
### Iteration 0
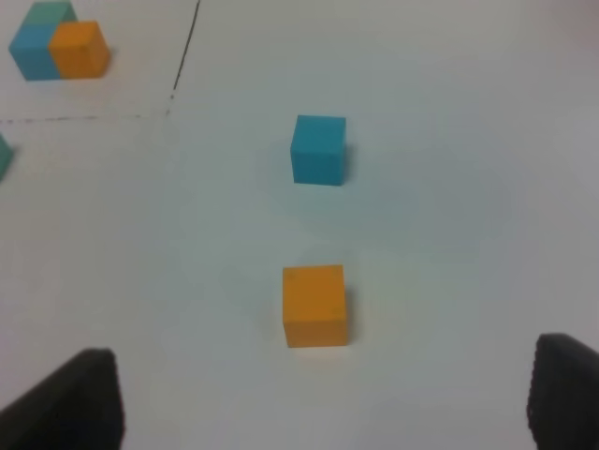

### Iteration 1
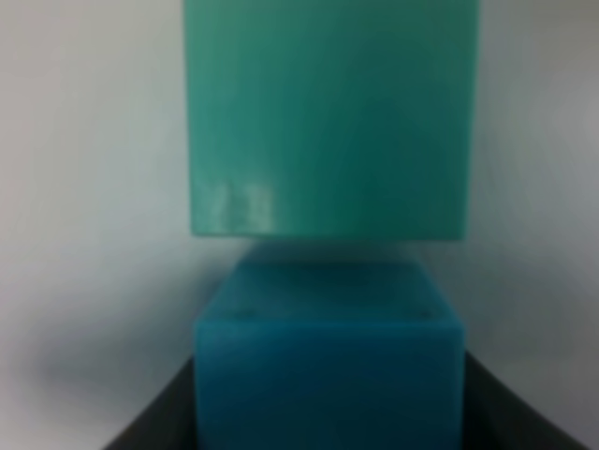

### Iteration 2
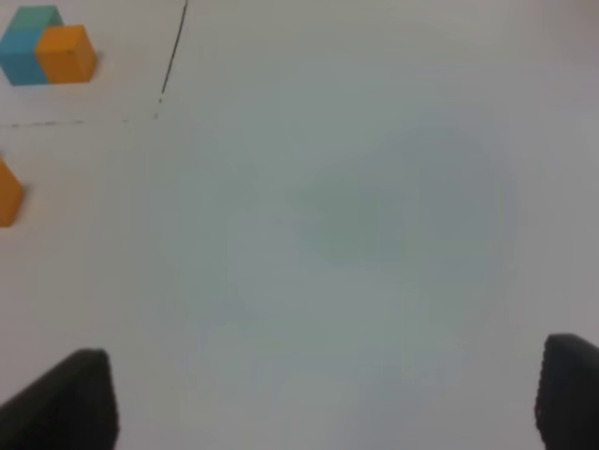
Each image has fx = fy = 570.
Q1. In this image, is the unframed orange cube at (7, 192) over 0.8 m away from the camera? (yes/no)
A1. No

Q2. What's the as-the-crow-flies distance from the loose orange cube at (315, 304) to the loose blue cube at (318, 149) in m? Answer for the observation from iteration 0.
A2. Close to 0.137 m.

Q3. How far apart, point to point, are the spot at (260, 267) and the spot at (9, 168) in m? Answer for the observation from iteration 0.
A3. roughly 0.245 m

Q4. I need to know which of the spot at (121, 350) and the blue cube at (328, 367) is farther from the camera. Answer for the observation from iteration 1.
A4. Farther: the spot at (121, 350)

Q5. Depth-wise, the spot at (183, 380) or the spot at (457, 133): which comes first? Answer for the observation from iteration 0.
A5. Looks like the spot at (183, 380).

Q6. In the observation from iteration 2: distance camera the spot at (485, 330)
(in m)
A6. The depth is 0.388 m.

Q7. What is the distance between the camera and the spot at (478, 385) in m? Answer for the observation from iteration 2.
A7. It's about 0.363 m away.

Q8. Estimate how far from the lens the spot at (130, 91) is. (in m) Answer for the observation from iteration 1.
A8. Estimated at 0.120 m.

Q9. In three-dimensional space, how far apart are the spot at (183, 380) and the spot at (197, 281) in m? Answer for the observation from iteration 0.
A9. Best guess: 0.075 m.

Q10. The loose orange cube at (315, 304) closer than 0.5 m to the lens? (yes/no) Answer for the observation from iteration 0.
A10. Yes

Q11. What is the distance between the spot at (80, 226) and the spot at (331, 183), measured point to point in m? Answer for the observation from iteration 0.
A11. ~0.202 m

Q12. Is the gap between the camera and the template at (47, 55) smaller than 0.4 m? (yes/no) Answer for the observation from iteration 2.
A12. No

